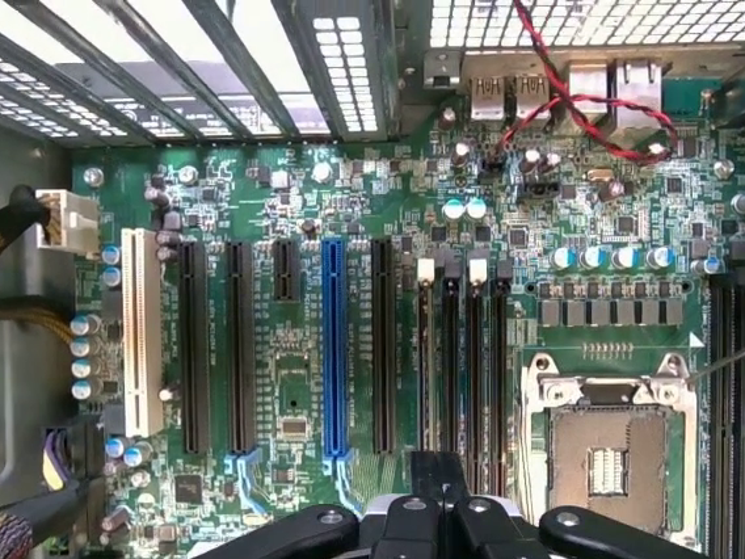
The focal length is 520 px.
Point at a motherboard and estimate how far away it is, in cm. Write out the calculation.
Position in the image: (315, 314)
Opposite edges: (73, 347), (732, 320)
Size in pixels = sqrt((732 - 73)**2 + (347 - 320)**2) = 660 px
Actual size ~ 27.9 cm
Distance from the camera = focal length * actual size / size in pixels = 520 * 27.9 / 660 = 22.0 cm
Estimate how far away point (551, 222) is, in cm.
22.0
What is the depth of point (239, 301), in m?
0.218
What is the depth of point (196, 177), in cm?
22.3
